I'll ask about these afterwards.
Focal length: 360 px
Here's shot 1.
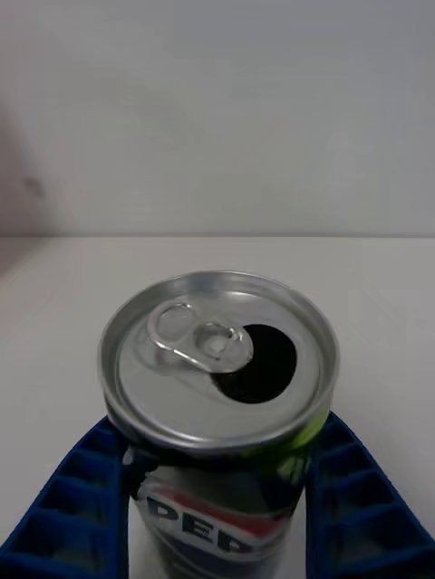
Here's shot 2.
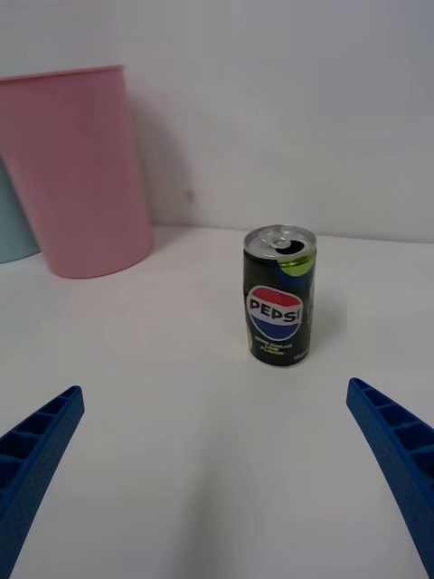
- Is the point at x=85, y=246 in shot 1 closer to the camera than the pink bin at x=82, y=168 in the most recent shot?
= Yes
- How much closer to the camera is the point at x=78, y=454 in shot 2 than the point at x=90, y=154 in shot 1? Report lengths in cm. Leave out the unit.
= 5.5
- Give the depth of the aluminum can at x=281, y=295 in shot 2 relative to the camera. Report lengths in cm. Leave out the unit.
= 25.1
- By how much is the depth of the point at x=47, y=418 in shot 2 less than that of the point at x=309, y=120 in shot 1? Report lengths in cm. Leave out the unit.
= 14.4
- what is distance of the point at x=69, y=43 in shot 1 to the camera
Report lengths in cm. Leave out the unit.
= 24.5
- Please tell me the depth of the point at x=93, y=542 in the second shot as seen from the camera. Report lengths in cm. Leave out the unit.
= 19.2
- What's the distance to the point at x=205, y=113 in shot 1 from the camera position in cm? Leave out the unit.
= 26.5
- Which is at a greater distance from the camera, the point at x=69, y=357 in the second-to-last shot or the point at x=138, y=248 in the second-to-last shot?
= point at x=138, y=248 in the second-to-last shot
